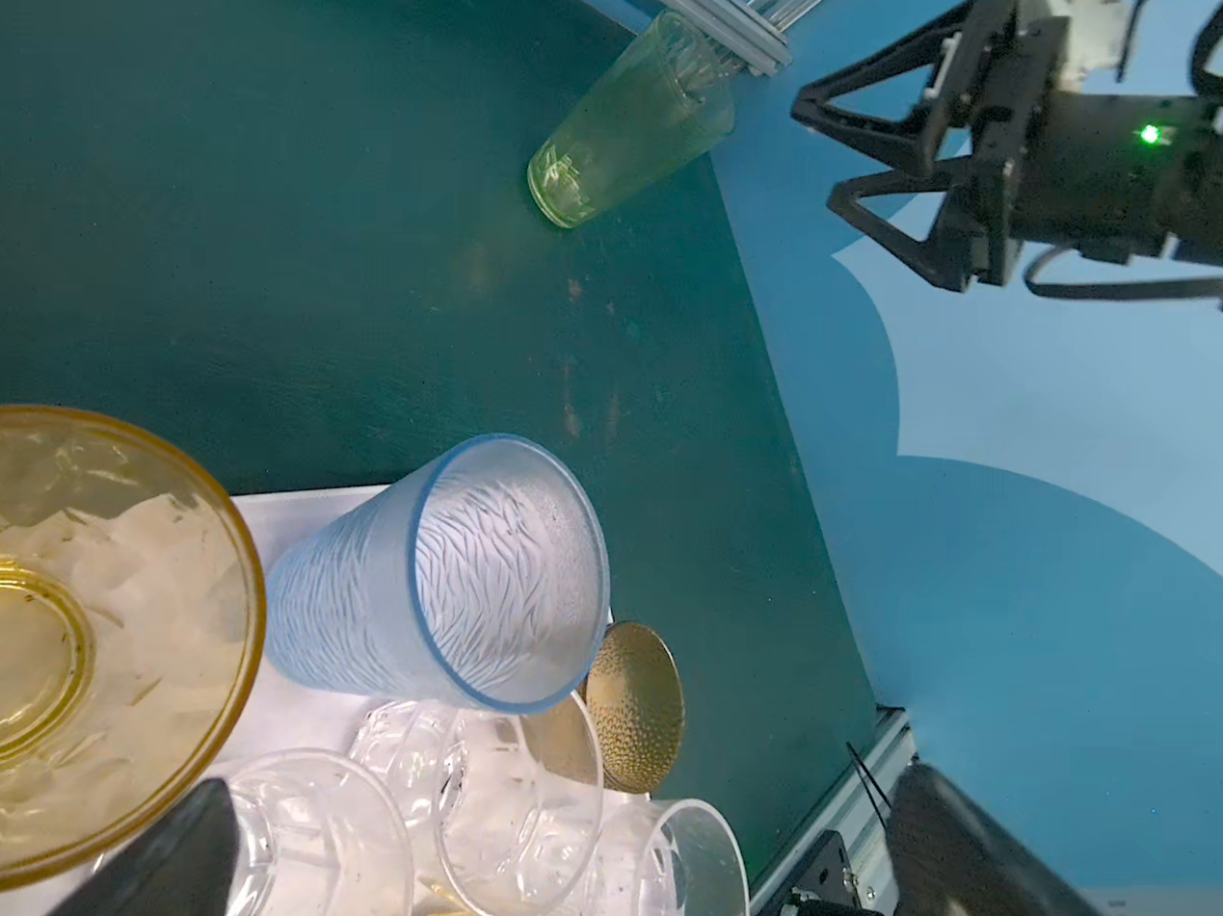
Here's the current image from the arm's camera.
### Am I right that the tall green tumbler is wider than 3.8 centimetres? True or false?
True.

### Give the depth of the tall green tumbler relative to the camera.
From where the picture was taken, the tall green tumbler is about 40.5 centimetres away.

